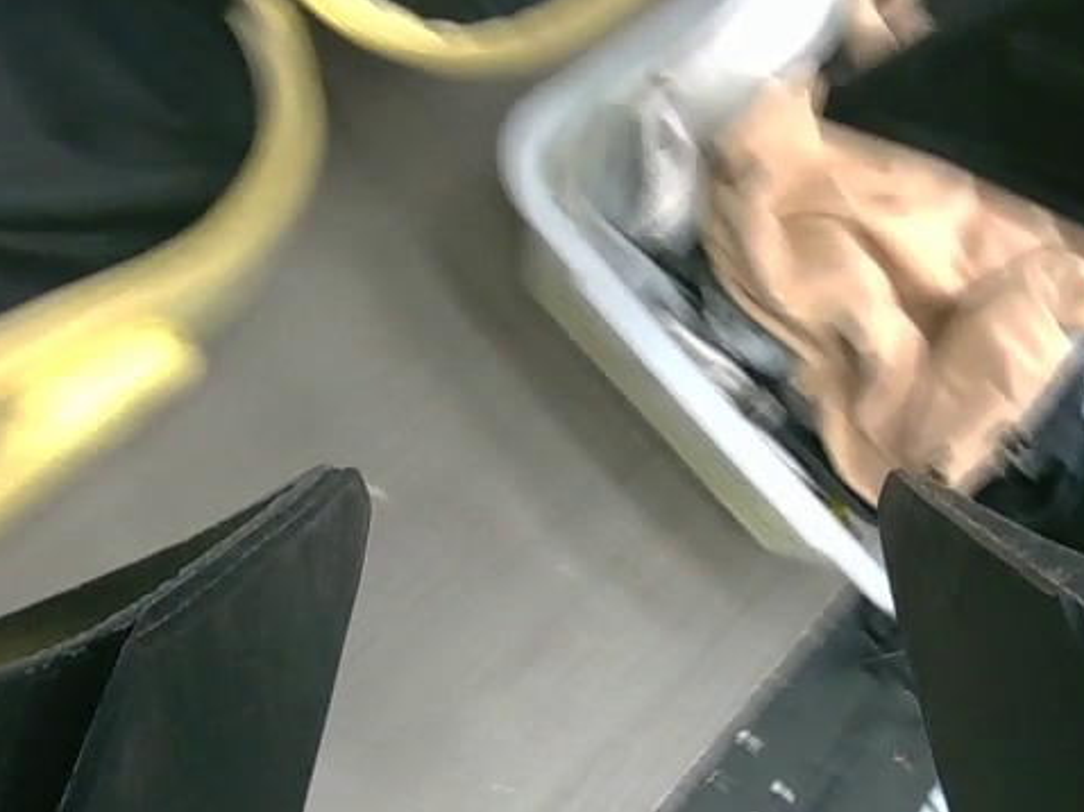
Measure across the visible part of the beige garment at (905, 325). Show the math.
Actual size ≈ 15.6 cm
Opposite edges: (706, 224), (1039, 394)
Size in the image = √((1039 - 706)² + (394 - 224)²) = 374 px
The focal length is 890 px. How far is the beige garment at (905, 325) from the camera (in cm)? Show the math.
Depth = focal length × actual size / size in the image = 890 × 15.6 / 374 = 37.1 cm
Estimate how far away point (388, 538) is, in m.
0.37
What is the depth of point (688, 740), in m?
0.40
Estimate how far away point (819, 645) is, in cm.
44.8
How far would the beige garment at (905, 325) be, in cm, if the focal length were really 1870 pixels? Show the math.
Depth = focal length × actual size / size in the image = 1870 × 15.6 / 374 = 78.0 cm
